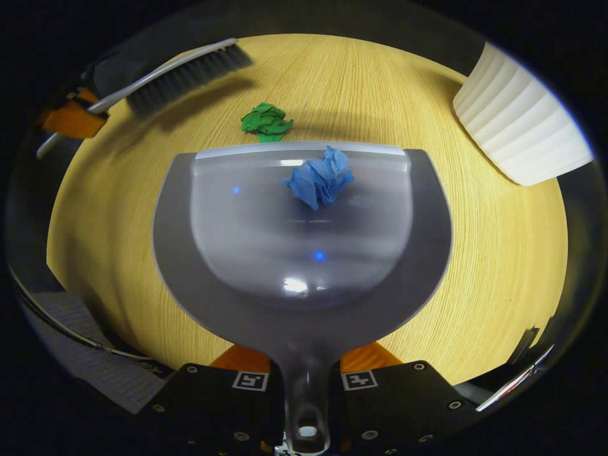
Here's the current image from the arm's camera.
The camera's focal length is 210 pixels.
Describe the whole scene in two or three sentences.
Seen through a wide-angle lens, a light wood-grain tabletop fills the view, with a grey dustpan in the middle carrying a crumpled blue piece. A crumpled green piece lies just beyond the pan, a dark-bristled brush is held at the upper left, and a white ribbed container is at the upper right. Black gripper parts with printed square markers and orange pieces are visible at the bottom.
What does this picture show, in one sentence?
A gripper holds a grey dustpan with a crumpled blue wad on it above a round wooden table, with a green wad, a brush and a white ribbed container nearby.
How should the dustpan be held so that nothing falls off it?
By its handle, kept level.
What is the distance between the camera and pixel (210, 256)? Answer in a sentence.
I'd say 0.158 meters.
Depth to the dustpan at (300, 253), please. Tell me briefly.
About 0.165 meters from the camera.
